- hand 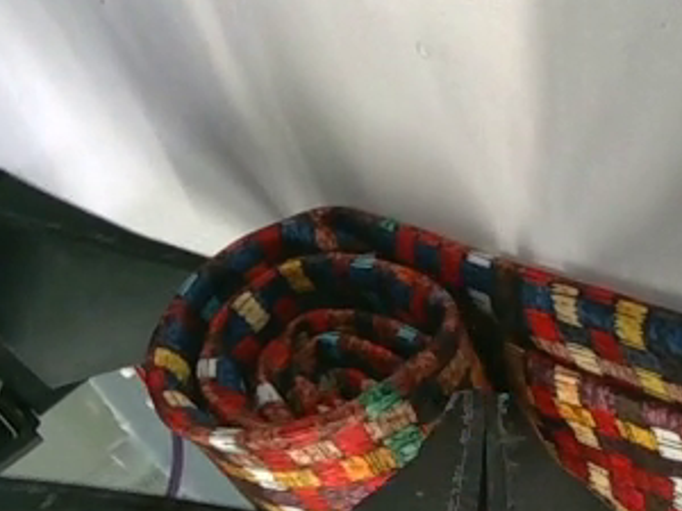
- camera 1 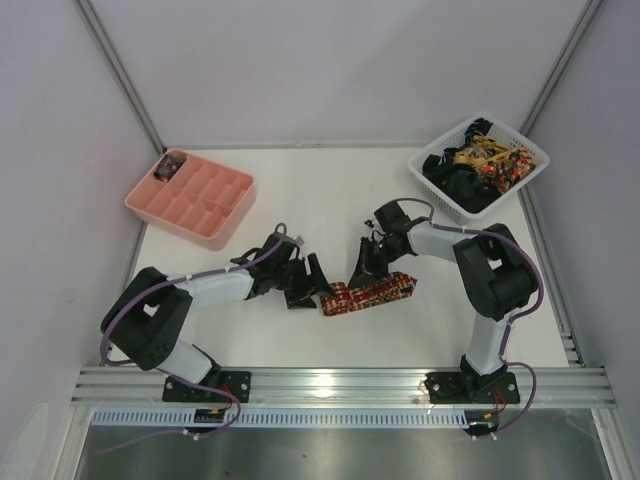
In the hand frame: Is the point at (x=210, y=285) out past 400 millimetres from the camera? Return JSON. {"result": false}
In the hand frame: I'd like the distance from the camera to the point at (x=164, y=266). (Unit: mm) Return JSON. {"result_mm": 246}
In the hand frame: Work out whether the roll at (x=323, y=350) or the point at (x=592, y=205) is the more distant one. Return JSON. {"result": "roll at (x=323, y=350)"}
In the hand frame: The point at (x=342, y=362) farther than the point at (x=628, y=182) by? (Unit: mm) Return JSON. {"result_mm": 57}
